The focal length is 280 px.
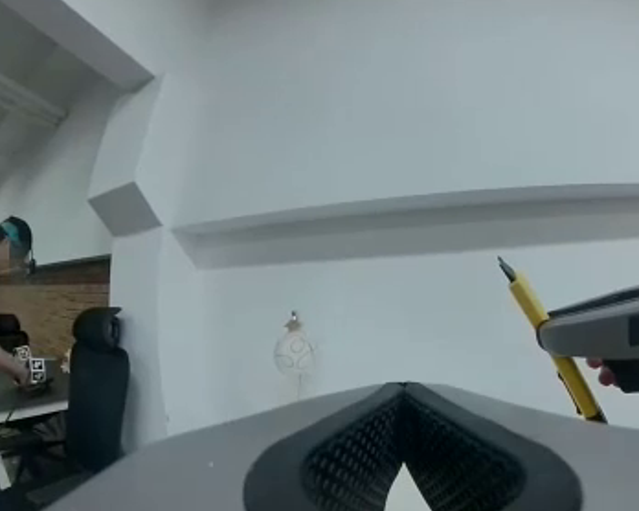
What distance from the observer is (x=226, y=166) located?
1034mm

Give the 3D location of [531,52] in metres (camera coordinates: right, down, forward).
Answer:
(0.668, -0.713, 0.622)

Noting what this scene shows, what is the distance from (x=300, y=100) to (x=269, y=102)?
139 mm

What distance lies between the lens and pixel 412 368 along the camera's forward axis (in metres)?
0.822

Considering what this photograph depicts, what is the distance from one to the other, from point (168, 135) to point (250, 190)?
498 millimetres

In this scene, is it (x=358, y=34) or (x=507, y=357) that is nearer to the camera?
(x=507, y=357)

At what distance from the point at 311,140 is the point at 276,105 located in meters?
0.245

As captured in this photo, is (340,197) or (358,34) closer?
(340,197)

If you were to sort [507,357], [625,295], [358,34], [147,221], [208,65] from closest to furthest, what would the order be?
[625,295]
[507,357]
[358,34]
[147,221]
[208,65]

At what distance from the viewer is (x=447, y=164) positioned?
0.695 m

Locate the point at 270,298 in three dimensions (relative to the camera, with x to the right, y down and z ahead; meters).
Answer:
(-0.186, 0.162, 1.073)

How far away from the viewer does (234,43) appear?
119.6cm

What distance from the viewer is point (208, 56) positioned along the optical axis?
125.7cm

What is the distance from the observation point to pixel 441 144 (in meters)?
0.710

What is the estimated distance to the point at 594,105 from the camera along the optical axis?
0.517 meters

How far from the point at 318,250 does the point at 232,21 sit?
135.0cm

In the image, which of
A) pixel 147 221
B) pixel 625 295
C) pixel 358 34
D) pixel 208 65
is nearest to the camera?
pixel 625 295

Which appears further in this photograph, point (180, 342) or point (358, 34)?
point (180, 342)

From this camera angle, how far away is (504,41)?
0.667m

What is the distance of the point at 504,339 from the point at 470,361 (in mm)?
128

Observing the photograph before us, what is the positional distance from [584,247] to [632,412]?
61.9 centimetres

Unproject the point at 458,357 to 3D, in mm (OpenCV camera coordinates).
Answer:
(421, 331, 766)

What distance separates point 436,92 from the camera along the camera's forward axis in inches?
29.14
